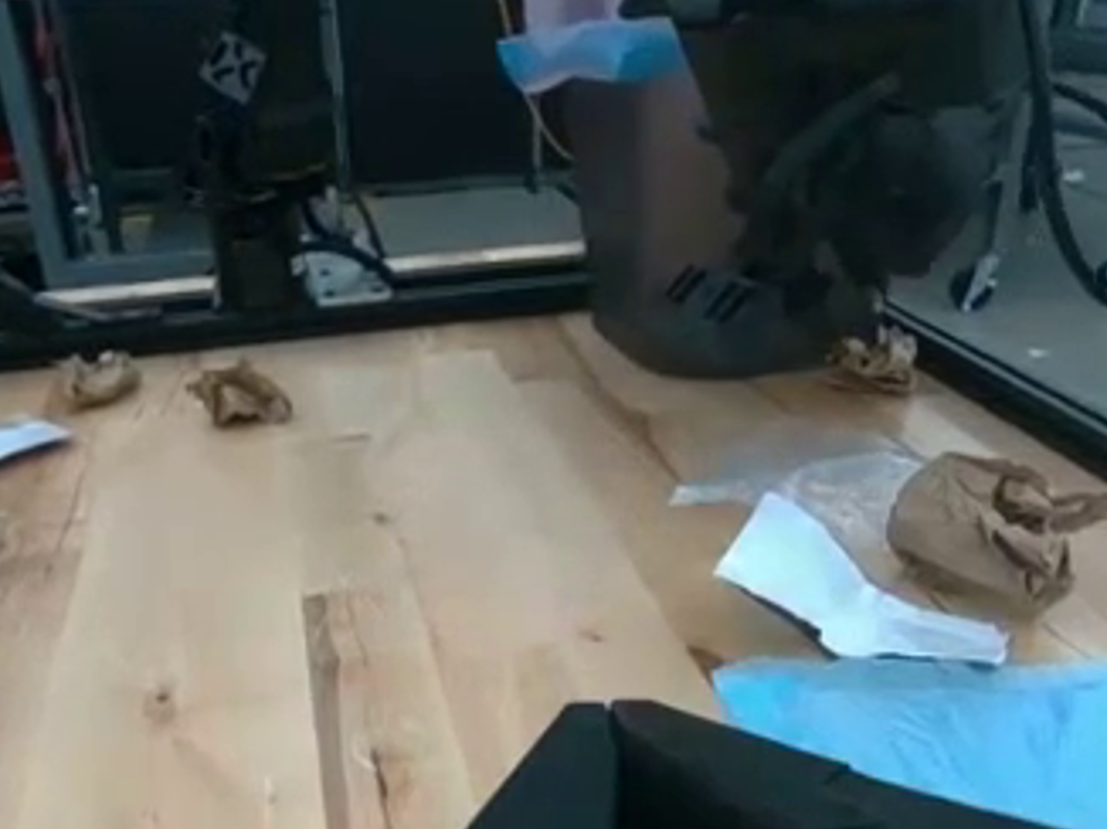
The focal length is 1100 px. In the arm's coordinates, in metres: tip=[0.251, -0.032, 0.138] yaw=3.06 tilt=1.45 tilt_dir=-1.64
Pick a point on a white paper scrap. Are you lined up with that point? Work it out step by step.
White paper scrap: pixel (786, 562)
Going straight down, the gripper lands: below the image
Offset right in the image ≈ 0.089 m
Offset up in the image ≈ 0.281 m
Image right, in the arm's axes = (cos(yaw), sin(yaw)) = (cos(3.06), sin(3.06)) = (-0.997, 0.082)
Image up, in the arm's axes = (-sin(yaw), cos(yaw)) = (-0.082, -0.997)
Move = offset right · image right + offset up · image up = 0.089 · (-0.997, 0.082) + 0.281 · (-0.082, -0.997) = (-0.112, -0.273) m
Target = tip + move = (0.251, -0.032) + (-0.112, -0.273) = (0.139, -0.305) m
Distance to move = √((-0.112)² + (-0.273)²) = 0.295 m
Lined up (within 0.02 m)? 0.295 ≥ 0.02, so no
